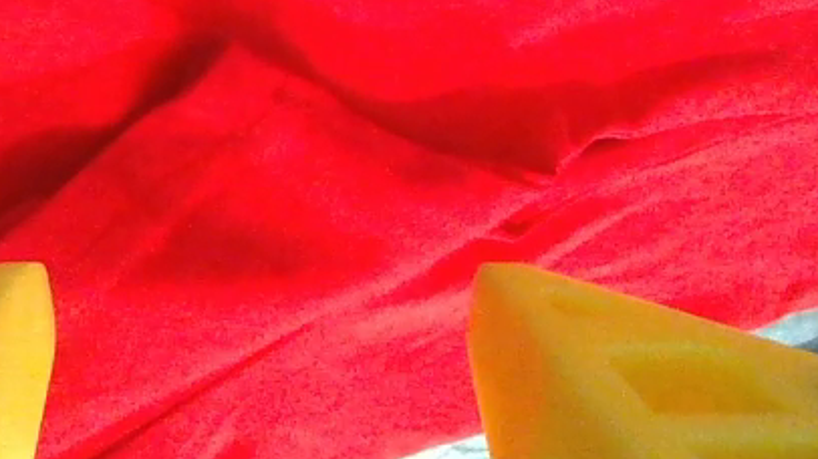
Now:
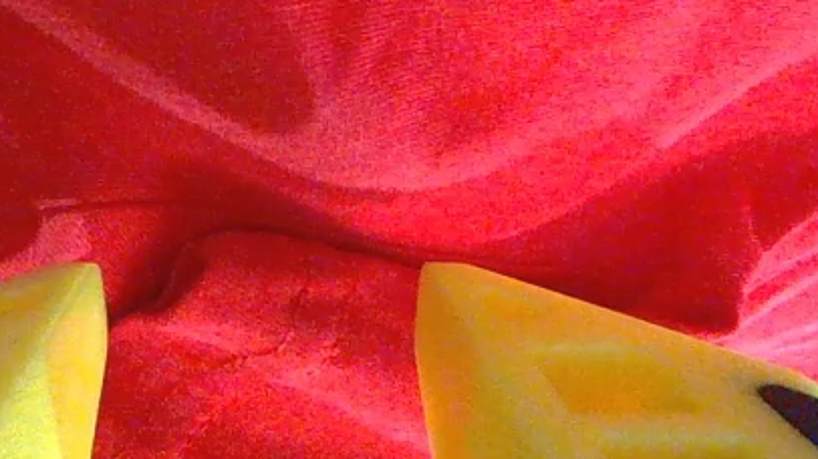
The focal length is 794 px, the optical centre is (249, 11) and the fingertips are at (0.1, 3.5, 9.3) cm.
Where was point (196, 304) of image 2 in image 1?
[210, 97]
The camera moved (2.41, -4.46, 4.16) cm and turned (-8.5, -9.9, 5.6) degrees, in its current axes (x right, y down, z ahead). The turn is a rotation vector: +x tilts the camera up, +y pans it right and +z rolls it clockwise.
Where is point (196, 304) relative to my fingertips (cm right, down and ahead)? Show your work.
Same point in image 1: (210, 97)
Lens distortion: small
Without the rotation = (210, 97) rotated by (8.5, 9.9, -5.6) degrees = (350, -24)
Disparity in y = -24 - 304 = -328 px
Pixels from centre = -24 - 11 = -35 px
Depth = (focal length * move down - pixels from centre * move ahead) / disparity = (794 * (-4.46) - (-35) * 4.16) / (-328) = (-3541.24 - (-145.6)) / (-328) = -3395.64 / (-328) = 10.4 cm
Right of the camera = (x - centre x) * depth / focal length = (196 - 249) * 10.4 / 794 = -0.7 cm
Down from the camera = (y - centre y) * depth / focal length = (304 - 11) * 10.4 / 794 = 3.8 cm
From the fingertips = (right, down, depth) - fingertips = (-0.7, 3.8, 10.4) - (0.1, 3.5, 9.3) = (-0.8, 0.3, 1.1) cm
Would the fingertips close on that exact spot? maybe
